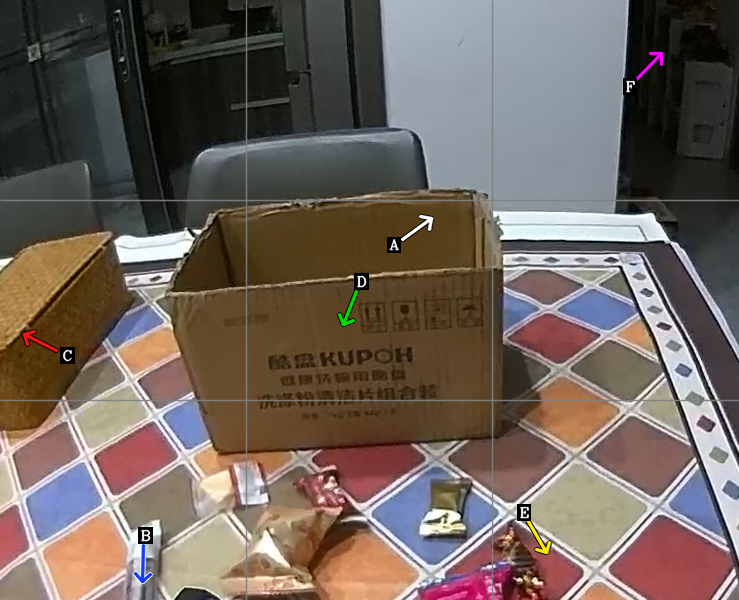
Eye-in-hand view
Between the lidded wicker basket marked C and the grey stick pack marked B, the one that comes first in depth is the grey stick pack.
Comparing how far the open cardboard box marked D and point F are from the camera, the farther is point F.
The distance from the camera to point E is 37.5 cm.
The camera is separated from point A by 53.7 cm.
